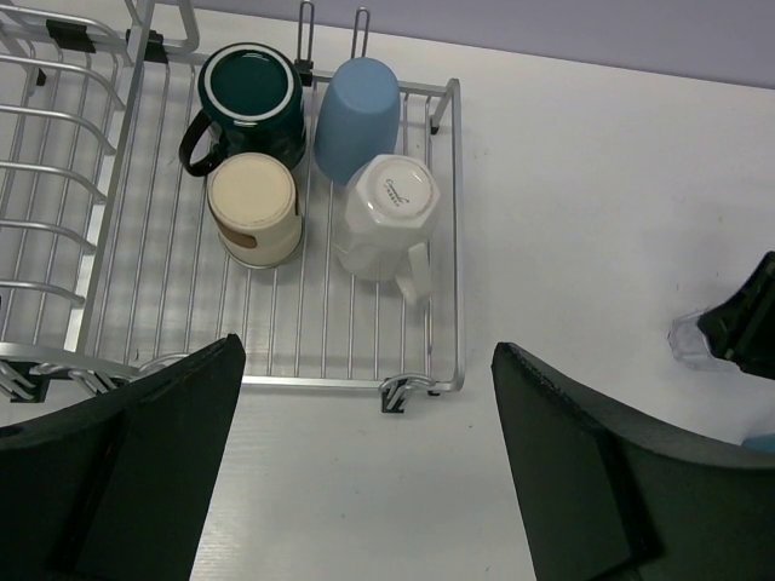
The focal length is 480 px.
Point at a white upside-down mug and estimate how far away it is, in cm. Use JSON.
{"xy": [388, 224], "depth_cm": 34.1}
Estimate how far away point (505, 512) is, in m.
0.463
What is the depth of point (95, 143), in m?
0.472
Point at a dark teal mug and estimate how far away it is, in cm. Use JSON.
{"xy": [248, 103], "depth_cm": 37.1}
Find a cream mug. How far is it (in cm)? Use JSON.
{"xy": [256, 208], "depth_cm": 35.3}
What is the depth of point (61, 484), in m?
0.068
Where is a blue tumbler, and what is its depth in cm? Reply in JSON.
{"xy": [357, 115], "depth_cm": 36.6}
